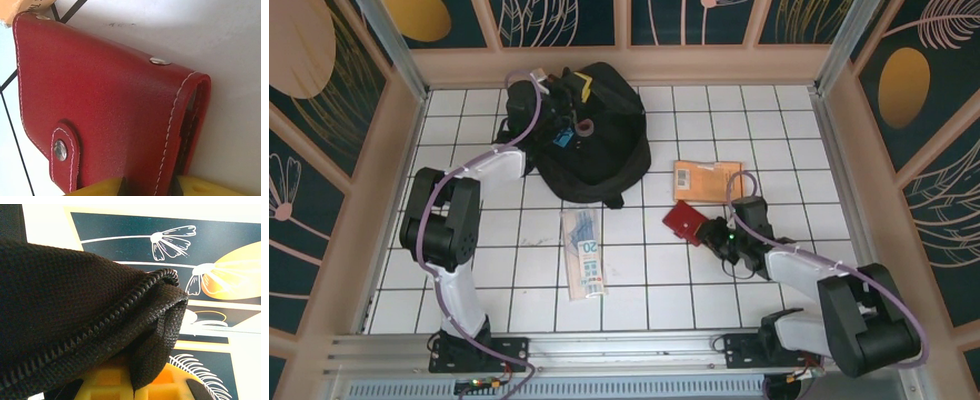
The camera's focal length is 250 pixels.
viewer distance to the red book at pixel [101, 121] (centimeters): 9.7
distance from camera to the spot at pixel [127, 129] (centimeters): 8.7
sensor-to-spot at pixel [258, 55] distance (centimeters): 6.9
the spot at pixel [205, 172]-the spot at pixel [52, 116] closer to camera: spot at pixel [205, 172]
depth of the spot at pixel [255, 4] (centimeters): 6.8
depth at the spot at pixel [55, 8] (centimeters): 13.2
